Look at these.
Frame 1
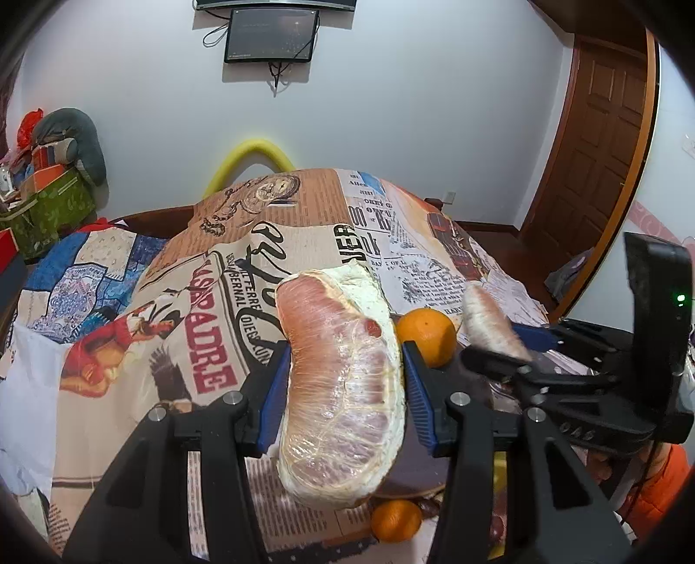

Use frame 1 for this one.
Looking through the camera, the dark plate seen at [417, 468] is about 16.9 cm away.
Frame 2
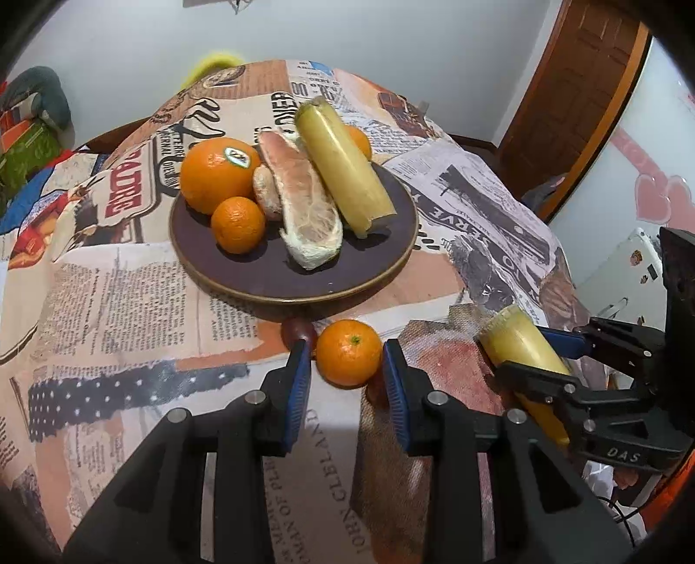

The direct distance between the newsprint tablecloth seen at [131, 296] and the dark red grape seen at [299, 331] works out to 11.8 cm.
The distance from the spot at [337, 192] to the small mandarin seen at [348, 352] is 10.8 cm.
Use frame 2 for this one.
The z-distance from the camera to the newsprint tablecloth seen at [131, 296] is 13.2 cm.
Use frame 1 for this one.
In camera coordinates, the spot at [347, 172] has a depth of 61.3 cm.
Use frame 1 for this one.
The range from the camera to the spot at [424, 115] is 126.9 cm.
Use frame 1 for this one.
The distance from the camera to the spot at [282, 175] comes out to 56.3 cm.
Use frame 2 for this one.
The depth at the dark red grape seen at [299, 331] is 13.9 cm.
